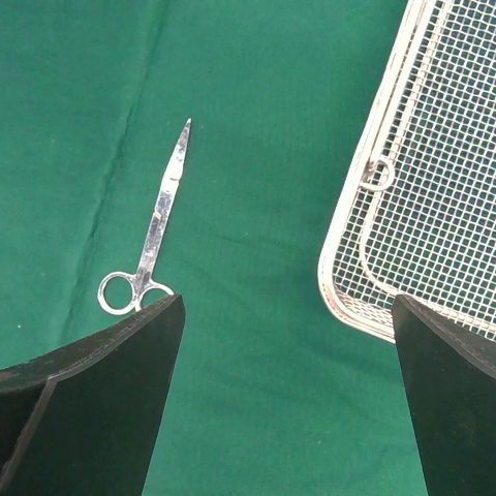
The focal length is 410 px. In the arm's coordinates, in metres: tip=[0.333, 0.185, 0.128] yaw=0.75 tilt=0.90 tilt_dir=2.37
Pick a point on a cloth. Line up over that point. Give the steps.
Cloth: pixel (80, 93)
Spot straight below the gripper: (300, 288)
Offset right in the picture ≈ -0.146 m
Offset up in the picture ≈ 0.128 m
Picture right, in the arm's axes = (cos(yaw), sin(yaw)) = (cos(0.75), sin(0.75)) = (0.732, 0.682)
Picture up, in the arm's axes = (-sin(yaw), cos(yaw)) = (-0.682, 0.732)
Move = offset right × picture right + offset up × picture up = -0.146 × (0.732, 0.682) + 0.128 × (-0.682, 0.732) = (-0.194, -0.006) m
Goal = tip + move = (0.333, 0.185) + (-0.194, -0.006) = (0.139, 0.179) m
Distance to move = √((-0.194)² + (-0.006)²) = 0.194 m
Already lined up (within 0.02 m)? 0.194 ≥ 0.02, so no
